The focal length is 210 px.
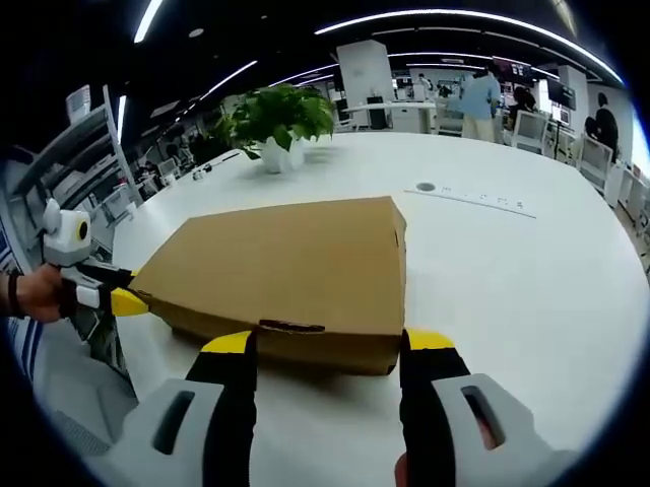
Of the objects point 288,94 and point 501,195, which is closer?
point 501,195

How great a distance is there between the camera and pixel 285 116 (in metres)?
0.514

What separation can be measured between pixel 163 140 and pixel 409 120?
5.768 meters

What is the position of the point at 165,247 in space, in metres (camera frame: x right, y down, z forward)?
(-0.212, 0.009, 0.225)

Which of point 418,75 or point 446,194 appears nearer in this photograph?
point 446,194

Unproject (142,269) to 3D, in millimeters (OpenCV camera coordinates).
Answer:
(-231, 37, 195)

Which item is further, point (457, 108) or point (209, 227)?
point (457, 108)

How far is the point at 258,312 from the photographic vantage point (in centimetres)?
12.1

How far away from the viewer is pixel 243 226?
21.1 cm

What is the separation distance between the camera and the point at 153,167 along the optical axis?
12.887ft

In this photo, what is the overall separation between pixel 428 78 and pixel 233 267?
20.819 feet

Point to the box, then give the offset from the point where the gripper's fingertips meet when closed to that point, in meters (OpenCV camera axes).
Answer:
[295, 269], offset (-0.032, -0.035, 0.017)

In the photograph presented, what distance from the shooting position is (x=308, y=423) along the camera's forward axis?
0.428ft

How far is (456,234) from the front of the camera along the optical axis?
274 millimetres

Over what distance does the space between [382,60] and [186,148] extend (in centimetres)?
553.5

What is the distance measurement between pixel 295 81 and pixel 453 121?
15.343ft

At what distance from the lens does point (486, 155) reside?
50.9 cm

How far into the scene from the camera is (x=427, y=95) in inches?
142.48
